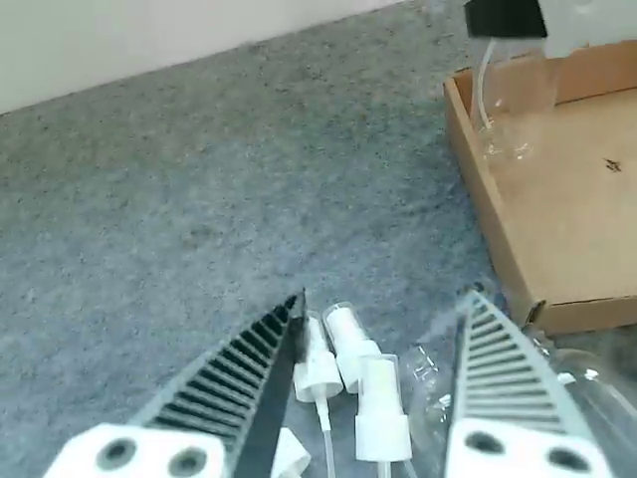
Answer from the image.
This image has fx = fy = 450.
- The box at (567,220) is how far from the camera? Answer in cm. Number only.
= 24.7
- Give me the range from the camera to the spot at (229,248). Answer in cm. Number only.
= 28.3
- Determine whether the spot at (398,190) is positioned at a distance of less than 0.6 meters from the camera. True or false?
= true
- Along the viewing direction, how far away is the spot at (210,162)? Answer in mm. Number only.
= 328
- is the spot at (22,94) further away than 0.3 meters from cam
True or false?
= true
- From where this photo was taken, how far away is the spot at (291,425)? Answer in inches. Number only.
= 8.6
